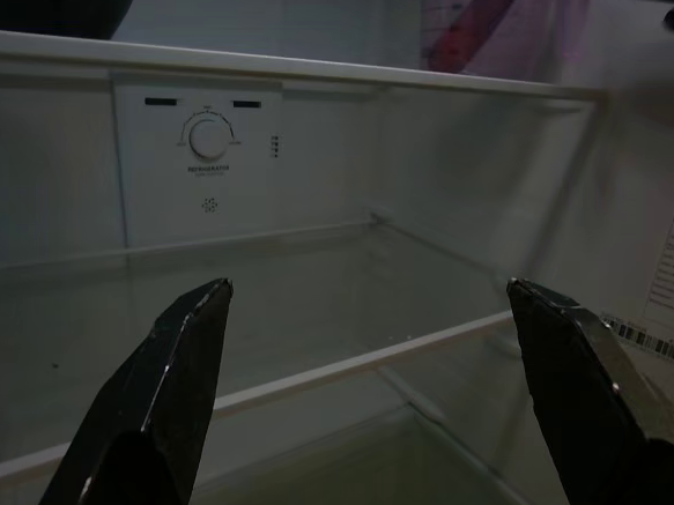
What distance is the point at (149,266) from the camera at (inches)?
The camera is 19.2 in from the point at (149,266).
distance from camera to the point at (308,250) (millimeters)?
Estimated at 579 mm.
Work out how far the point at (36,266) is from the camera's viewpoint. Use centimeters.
About 43.3 cm from the camera.
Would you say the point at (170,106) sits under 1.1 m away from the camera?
yep
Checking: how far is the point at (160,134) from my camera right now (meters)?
Approximately 0.453 m.
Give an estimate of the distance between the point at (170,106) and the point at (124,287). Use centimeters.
18.6 cm or so.
